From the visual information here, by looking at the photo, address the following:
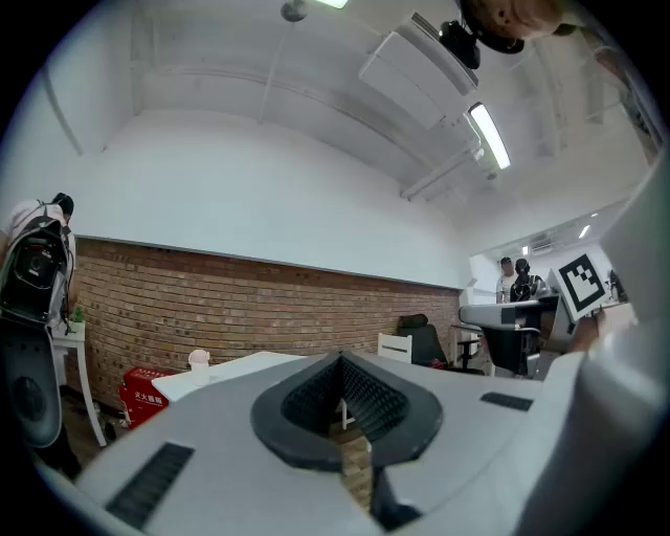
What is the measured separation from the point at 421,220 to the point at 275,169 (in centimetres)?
220.5

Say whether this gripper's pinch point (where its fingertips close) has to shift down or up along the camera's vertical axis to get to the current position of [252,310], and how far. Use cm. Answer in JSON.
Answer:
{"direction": "down", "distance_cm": 25.9}

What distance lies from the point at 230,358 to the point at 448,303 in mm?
3147

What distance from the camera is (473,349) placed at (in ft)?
7.564

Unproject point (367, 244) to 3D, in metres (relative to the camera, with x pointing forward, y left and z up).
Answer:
(1.617, -0.330, 0.258)

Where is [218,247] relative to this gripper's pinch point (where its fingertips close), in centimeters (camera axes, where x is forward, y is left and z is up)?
(84.6, 83.6, 20.5)

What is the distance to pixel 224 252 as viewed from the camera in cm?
97.1

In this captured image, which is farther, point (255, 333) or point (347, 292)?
point (347, 292)

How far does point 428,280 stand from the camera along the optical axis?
202.1 centimetres

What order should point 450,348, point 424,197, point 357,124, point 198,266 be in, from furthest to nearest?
point 424,197
point 450,348
point 357,124
point 198,266

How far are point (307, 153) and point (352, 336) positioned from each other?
2.004 meters

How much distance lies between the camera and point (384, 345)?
136.0cm

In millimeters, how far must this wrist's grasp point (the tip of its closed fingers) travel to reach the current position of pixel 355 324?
1460

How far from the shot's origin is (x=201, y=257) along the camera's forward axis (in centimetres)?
99.2

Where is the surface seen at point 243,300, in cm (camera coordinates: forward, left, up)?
(107.7, 69.7, -24.0)

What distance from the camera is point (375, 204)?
183.7cm

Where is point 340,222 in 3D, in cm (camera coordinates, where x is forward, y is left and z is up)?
(151.3, -4.3, 45.9)

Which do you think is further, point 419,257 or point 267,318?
point 419,257

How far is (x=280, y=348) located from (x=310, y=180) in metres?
1.556

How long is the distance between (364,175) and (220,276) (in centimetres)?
200.3

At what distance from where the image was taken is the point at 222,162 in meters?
1.065

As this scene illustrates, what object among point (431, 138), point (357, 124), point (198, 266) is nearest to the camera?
point (198, 266)

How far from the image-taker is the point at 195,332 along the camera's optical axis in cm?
85.2

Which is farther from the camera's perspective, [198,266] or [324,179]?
[324,179]

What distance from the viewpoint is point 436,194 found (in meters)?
2.568

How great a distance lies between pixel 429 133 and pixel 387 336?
2.620 m

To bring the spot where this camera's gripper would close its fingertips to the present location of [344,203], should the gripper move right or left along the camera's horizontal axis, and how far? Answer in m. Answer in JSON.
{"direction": "right", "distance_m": 0.083}
